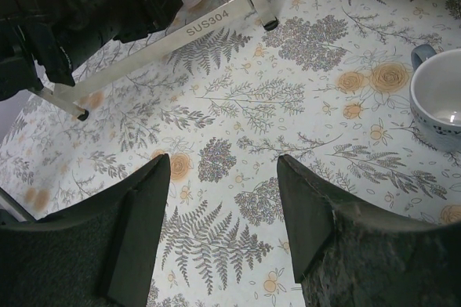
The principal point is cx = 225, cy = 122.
Q: Starting at the gripper's fingertips, how far do you go along each camera axis (x right, y down, z forward) to get to the light blue mug? Answer in inches as x, y, z.
A: (7.9, -1.9, 5.2)
